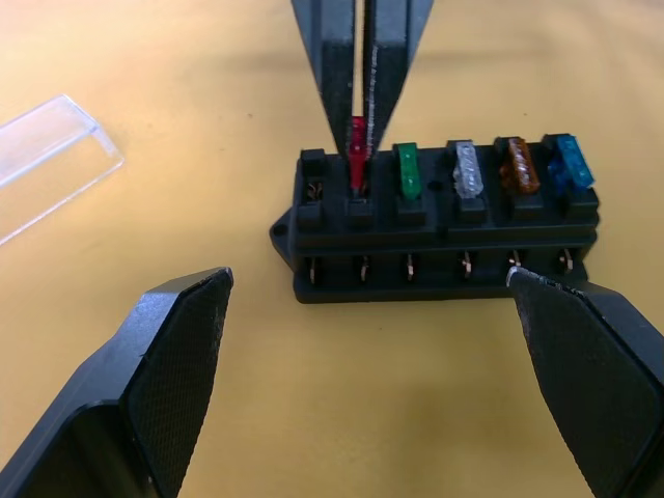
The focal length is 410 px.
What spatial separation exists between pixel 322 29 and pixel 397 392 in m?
0.10

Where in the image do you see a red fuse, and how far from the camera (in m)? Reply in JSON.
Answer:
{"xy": [358, 155], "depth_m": 0.119}

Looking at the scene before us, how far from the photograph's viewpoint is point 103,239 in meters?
0.17

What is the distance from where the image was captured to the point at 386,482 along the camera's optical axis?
0.11 meters

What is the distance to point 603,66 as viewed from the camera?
20.2 cm

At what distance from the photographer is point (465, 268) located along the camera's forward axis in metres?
0.13

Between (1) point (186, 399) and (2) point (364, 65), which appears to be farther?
(2) point (364, 65)

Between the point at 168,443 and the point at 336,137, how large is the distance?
0.279 ft

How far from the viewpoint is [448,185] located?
0.13 metres

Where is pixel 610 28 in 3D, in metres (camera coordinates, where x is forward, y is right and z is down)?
(0.219, 0.153, -0.120)

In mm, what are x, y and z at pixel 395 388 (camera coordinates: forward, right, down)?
(128, 21, 44)

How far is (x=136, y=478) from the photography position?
0.06 m

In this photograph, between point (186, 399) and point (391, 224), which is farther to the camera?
point (391, 224)

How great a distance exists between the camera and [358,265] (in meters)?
0.14

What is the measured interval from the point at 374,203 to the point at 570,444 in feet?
0.26

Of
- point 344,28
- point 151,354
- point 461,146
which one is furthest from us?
point 461,146

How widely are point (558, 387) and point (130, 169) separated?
0.19m

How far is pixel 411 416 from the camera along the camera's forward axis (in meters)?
0.12
